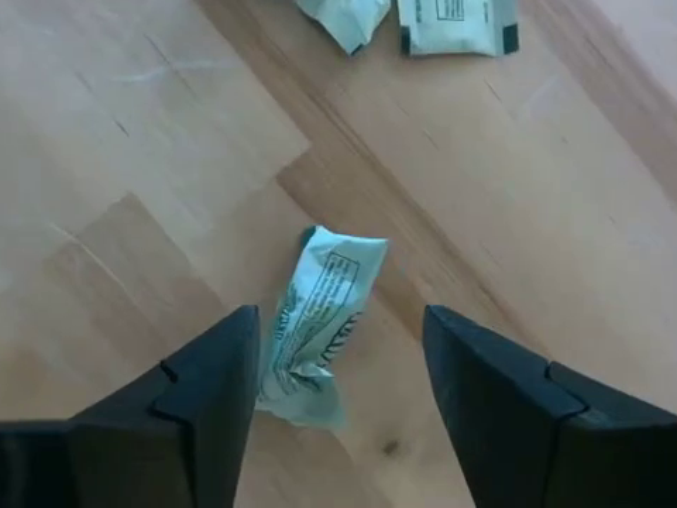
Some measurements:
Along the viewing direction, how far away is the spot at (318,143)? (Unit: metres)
Roughly 0.119 m.
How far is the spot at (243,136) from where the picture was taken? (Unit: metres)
I'd say 0.117 m.
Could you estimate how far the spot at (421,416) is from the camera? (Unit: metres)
0.119 m or so.
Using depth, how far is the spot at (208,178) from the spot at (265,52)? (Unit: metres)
approx 0.036 m
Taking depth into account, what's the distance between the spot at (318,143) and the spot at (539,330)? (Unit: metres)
Close to 0.076 m.
